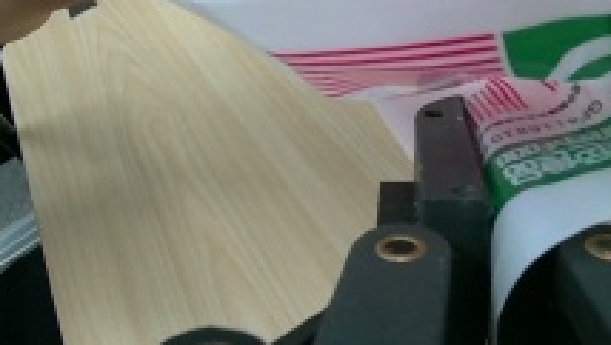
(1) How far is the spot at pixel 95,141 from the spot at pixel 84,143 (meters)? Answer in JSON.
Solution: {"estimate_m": 0.007}
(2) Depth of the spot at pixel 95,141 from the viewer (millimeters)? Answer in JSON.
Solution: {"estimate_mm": 353}
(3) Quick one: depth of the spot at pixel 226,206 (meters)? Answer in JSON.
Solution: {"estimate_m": 0.280}
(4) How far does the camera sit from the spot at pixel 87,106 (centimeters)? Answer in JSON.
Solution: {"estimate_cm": 38.0}
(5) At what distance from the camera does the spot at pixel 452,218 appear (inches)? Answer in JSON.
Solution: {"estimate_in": 3.2}
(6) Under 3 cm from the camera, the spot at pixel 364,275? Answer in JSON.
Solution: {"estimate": false}
